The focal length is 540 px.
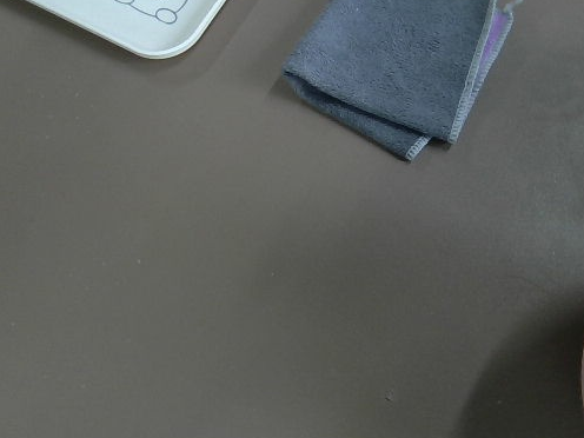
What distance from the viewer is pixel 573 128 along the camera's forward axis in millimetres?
355

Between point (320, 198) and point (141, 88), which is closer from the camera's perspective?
point (320, 198)

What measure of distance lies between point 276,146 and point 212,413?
176mm

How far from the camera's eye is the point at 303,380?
0.326 metres

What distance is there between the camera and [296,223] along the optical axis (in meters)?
0.356

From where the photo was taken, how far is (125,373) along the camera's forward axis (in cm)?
33.8

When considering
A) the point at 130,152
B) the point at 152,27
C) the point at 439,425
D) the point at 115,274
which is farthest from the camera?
the point at 152,27

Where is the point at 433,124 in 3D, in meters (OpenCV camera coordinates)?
(0.093, -0.062, 0.354)

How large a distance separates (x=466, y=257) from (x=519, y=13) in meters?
0.187

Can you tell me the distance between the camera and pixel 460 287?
0.332m

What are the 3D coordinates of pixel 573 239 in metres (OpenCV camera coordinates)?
(0.174, 0.013, 0.334)

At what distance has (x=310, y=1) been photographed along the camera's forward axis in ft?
1.337

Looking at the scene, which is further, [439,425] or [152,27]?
[152,27]

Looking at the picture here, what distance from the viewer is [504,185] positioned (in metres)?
0.349

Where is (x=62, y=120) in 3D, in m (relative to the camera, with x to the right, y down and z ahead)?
(-0.167, -0.072, 0.398)

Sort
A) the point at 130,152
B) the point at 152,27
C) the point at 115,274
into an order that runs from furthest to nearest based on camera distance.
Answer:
the point at 152,27 > the point at 130,152 > the point at 115,274

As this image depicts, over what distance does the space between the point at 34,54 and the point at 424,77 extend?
0.293 m

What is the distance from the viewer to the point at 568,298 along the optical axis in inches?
12.73

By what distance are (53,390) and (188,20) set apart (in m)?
0.274

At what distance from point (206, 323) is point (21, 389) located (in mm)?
121

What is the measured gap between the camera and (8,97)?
0.409 m

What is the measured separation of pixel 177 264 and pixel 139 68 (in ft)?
0.506

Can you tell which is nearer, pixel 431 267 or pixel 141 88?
pixel 431 267
